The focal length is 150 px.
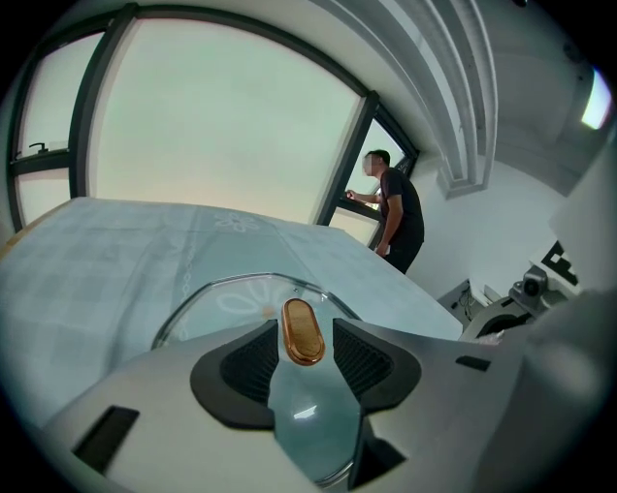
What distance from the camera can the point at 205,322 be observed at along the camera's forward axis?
16.1 cm

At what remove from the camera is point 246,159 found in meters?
0.76

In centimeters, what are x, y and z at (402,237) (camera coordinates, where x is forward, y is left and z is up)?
(94.7, -67.3, 6.3)

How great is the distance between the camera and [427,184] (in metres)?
1.26

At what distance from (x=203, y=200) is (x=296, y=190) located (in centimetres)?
61.8

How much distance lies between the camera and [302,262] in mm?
388

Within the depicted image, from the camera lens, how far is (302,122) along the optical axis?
2.523ft

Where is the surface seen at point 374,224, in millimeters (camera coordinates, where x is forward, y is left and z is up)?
(1636, -787, 266)

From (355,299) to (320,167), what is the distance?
979mm

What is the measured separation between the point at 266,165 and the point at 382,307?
0.94 meters

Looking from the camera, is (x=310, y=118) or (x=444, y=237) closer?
(x=310, y=118)

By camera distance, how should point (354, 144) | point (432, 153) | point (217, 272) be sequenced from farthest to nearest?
point (432, 153) → point (354, 144) → point (217, 272)

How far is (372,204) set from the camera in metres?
1.41

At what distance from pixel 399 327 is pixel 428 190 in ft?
5.44

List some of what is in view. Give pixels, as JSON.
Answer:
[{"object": "window", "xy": [211, 124]}, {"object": "person", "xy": [396, 206]}]

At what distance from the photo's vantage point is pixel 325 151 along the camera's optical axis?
94.3cm

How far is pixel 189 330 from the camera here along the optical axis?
5.51 inches

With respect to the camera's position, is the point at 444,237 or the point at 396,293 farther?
the point at 444,237
